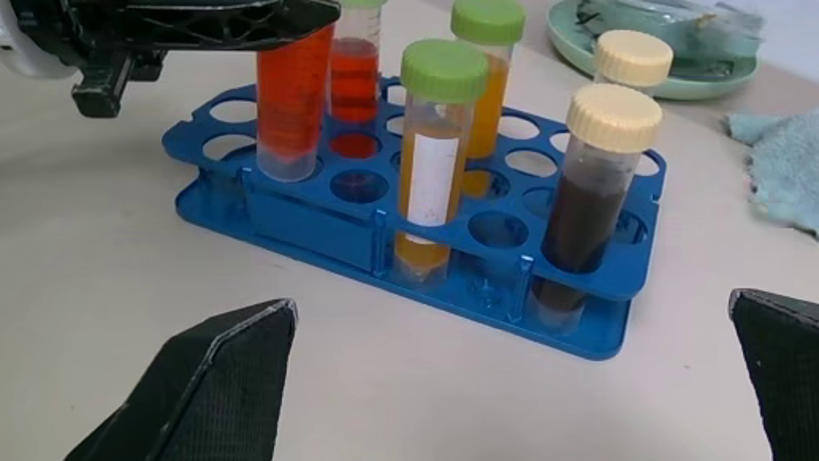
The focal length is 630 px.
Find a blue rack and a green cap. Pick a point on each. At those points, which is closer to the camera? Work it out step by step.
Blue rack: pixel (335, 219), depth ~ 29.4 cm
Green cap: pixel (441, 72), depth ~ 23.2 cm
Comparison: 23.2 < 29.4
Closer to the camera: green cap
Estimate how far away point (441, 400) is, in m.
0.27
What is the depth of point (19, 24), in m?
0.21
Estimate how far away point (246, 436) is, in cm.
7.9
